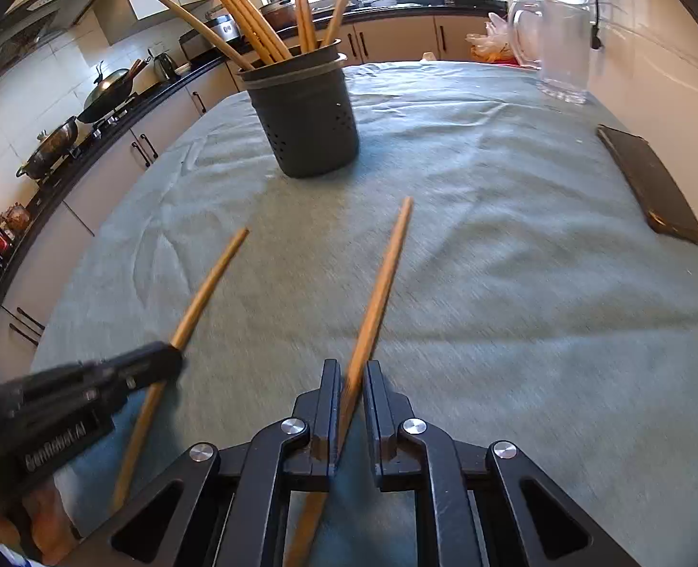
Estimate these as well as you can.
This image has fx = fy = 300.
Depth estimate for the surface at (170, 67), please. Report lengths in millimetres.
1166 mm.

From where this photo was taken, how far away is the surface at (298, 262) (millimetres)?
180 mm.

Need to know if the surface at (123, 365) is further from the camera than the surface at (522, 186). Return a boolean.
False

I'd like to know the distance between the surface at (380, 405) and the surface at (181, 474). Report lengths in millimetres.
65 mm.

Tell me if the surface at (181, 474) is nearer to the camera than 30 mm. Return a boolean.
False

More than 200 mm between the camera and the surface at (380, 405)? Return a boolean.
False

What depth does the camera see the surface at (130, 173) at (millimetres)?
826 mm.

